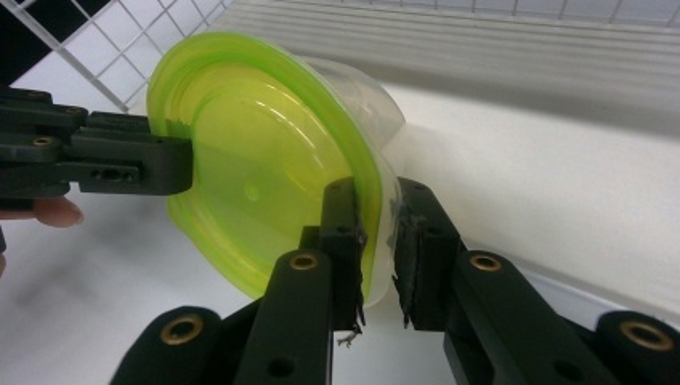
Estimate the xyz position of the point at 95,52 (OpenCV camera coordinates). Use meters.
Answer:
(-0.252, -0.147, 0.358)

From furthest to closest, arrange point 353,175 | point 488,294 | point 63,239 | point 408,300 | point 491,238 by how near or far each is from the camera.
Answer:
point 63,239 > point 491,238 > point 353,175 > point 408,300 > point 488,294

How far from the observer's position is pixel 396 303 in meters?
0.160

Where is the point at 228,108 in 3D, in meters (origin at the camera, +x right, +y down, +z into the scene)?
(-0.039, -0.030, 0.122)

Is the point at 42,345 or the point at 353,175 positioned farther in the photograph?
the point at 42,345

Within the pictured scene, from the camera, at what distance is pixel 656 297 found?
0.125 metres

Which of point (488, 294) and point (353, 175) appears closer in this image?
point (488, 294)

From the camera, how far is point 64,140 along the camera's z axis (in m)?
0.143

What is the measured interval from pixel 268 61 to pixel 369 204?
5.1 cm

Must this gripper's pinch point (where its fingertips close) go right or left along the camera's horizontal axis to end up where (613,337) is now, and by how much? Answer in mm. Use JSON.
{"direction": "right", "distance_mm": 35}

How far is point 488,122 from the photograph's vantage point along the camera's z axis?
0.180 meters

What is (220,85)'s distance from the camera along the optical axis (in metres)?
0.120

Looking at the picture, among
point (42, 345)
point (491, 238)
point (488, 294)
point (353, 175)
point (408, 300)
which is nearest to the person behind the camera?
point (488, 294)

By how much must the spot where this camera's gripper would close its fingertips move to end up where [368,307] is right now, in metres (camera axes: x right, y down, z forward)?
(0.005, 0.045, 0.050)

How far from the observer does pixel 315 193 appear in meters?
0.118

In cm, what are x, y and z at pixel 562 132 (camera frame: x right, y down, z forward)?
(10.8, -2.9, 16.7)

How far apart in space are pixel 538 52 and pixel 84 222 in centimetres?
30.6

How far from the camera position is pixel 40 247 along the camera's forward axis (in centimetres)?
23.2

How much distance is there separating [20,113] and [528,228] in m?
0.212

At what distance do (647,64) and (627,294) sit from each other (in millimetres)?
122

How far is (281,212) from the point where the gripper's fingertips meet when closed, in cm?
3.4

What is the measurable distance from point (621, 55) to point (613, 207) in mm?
93

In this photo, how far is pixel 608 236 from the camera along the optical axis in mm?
139

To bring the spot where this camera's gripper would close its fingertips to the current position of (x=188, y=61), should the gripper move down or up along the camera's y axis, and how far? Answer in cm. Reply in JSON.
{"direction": "up", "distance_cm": 5.2}

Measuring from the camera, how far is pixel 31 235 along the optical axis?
24.1 centimetres

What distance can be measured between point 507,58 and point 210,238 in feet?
0.611

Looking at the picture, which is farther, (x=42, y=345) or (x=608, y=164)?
(x=42, y=345)
